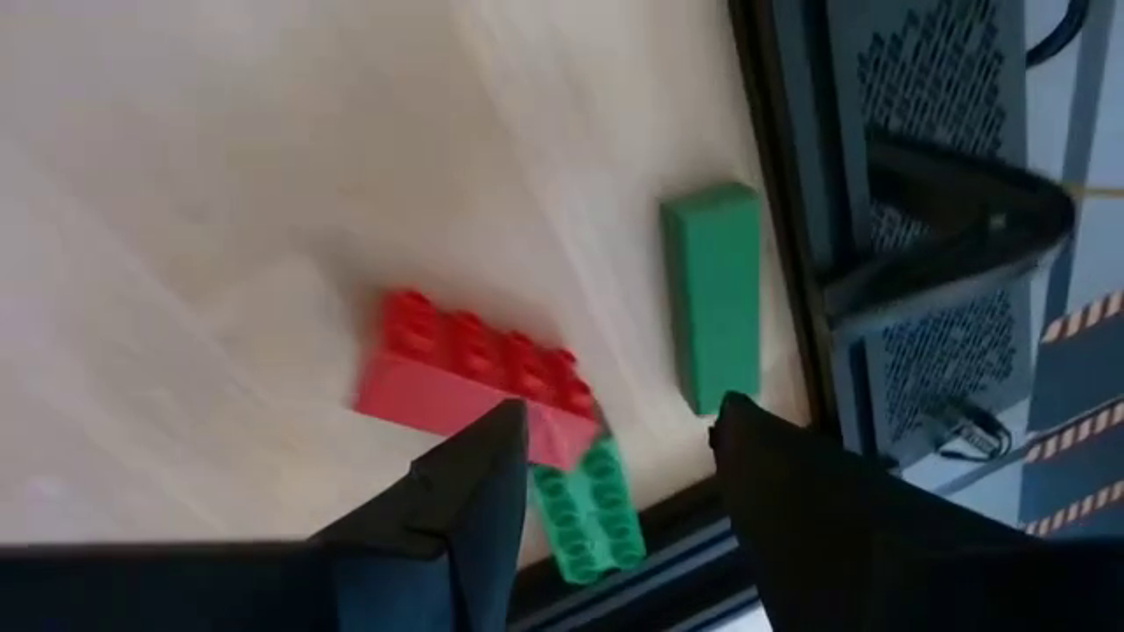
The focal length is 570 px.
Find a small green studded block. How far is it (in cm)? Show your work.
Pixel: (589, 506)
Opposite edges: (544, 523), (630, 498)
Size in the image = sqrt((630 - 544)^2 + (523 - 498)^2) = 90 px
Real size: about 3.0 cm
Depth = focal length * real size / size in the image = 570 * 3.0 / 90 = 19.0 cm
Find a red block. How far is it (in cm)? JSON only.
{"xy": [468, 367], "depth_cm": 14.0}
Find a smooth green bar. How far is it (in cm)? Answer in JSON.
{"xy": [715, 294], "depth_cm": 16.5}
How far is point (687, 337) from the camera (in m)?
0.175
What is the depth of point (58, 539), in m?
0.169
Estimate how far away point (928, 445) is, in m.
0.220
